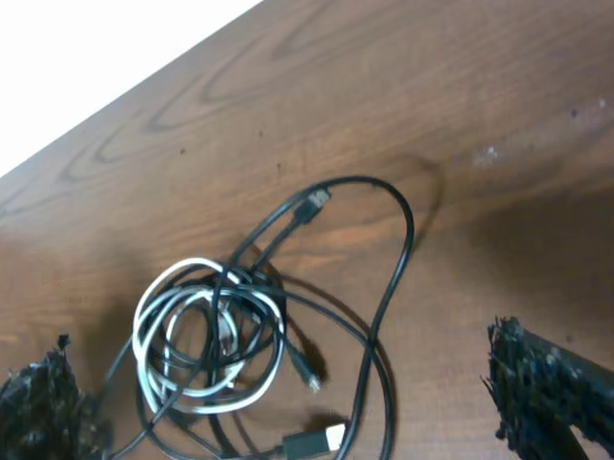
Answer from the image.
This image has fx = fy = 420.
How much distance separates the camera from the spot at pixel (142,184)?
Around 474 mm.
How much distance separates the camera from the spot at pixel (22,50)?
Around 524 mm.
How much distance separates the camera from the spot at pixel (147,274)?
Around 411 mm.
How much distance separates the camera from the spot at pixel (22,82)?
Around 568 mm.
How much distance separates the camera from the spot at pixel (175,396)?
Around 310 mm.
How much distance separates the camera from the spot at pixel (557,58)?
Around 279 mm.
